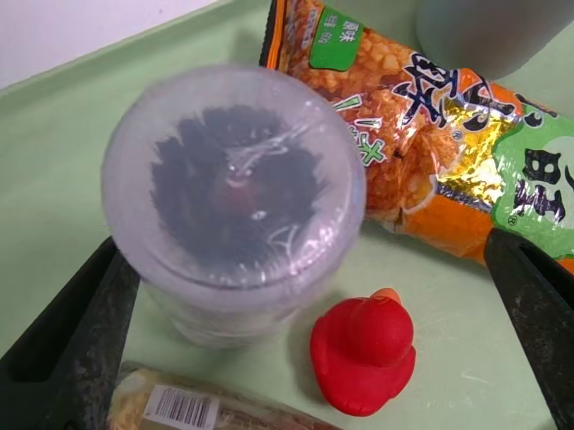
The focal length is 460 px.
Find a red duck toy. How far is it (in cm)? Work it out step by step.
Location: (362, 351)
Endpoints: (349, 298), (380, 407)
Size in the image = √((380 - 349)² + (407 - 298)²) = 113 px
True size ≈ 4.7 cm
Distance from the camera = focal length × true size / size in the image = 460 × 4.7 / 113 = 19.1 cm
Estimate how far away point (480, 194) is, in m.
0.186
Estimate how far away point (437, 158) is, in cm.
18.3
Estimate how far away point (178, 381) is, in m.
0.179
